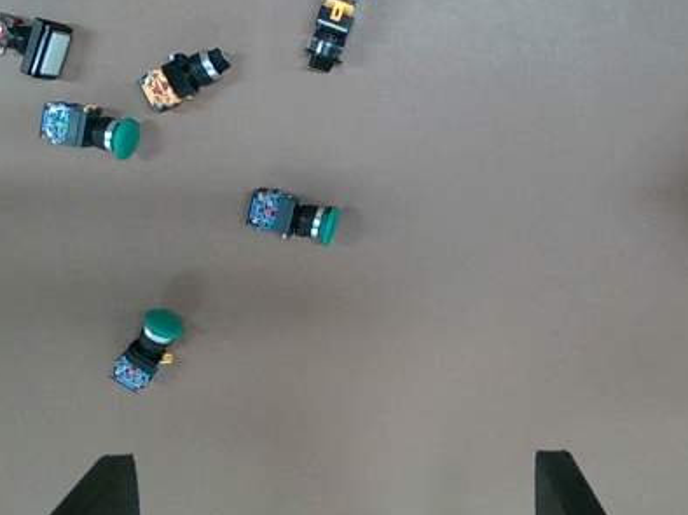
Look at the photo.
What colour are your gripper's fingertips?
Dark grey or black
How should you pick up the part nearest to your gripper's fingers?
Close your fingers gently around the sides of its body, keeping clear of the round cap on its end.
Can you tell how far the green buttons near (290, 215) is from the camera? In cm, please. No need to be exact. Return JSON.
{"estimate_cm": 61}
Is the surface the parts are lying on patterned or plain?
Plain
